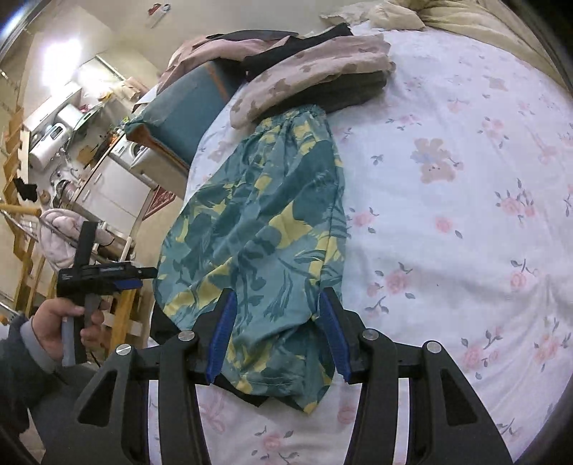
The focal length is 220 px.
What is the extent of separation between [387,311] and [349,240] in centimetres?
7.8

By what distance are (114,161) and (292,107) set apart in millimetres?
2396

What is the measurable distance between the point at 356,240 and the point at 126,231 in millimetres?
2372

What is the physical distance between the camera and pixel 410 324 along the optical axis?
141 mm

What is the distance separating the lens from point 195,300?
0.238 m

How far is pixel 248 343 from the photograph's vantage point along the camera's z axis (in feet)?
0.527

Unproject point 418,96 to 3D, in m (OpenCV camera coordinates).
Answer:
(0.220, -0.223, 0.240)

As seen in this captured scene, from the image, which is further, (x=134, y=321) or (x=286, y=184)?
(x=134, y=321)

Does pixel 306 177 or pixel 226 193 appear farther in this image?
pixel 226 193

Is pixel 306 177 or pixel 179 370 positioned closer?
pixel 179 370

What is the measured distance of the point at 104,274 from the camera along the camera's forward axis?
0.225 metres

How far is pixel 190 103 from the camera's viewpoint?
0.496 metres

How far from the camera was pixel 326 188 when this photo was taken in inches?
9.09

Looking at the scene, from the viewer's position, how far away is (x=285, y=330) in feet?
0.519

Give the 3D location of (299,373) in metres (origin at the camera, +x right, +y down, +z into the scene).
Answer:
(0.016, 0.102, 0.143)

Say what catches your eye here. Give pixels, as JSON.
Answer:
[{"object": "green-and-yellow leaf-print pants", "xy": [258, 236]}]

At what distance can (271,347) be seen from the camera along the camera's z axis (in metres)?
0.156

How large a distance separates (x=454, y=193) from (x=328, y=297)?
0.177 metres
